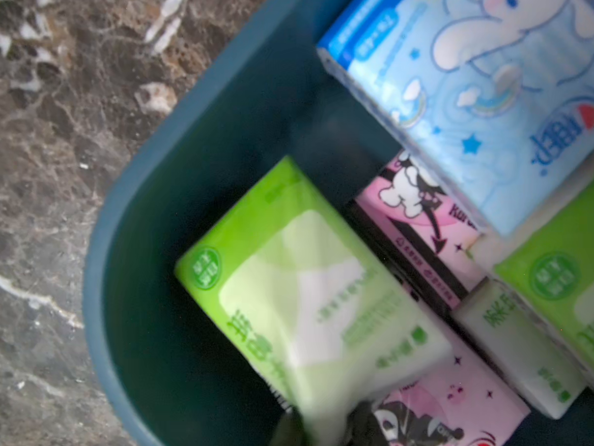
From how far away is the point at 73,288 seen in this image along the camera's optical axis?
15.2 cm

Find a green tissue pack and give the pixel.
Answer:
[304,300]

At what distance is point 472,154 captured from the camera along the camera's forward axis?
3.17 inches

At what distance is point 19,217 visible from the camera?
15.1 centimetres

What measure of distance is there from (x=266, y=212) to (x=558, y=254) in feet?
0.25

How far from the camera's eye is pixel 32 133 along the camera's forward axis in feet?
0.48

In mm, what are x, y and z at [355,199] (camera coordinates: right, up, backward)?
(22, 8, -118)

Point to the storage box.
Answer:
(161, 190)

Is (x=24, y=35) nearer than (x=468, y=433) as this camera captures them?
No

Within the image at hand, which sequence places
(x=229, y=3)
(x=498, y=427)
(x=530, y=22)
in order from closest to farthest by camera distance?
(x=530, y=22) → (x=498, y=427) → (x=229, y=3)

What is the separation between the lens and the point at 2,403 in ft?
0.52

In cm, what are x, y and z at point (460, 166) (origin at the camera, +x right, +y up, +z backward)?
(4.2, 1.3, -8.1)

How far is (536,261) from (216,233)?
86 mm

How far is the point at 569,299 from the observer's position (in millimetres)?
79

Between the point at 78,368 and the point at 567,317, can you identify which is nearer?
the point at 567,317

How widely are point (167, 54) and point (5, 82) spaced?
0.07 metres

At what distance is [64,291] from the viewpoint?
0.15 m

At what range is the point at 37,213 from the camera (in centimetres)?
15.0

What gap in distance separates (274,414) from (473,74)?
0.12m
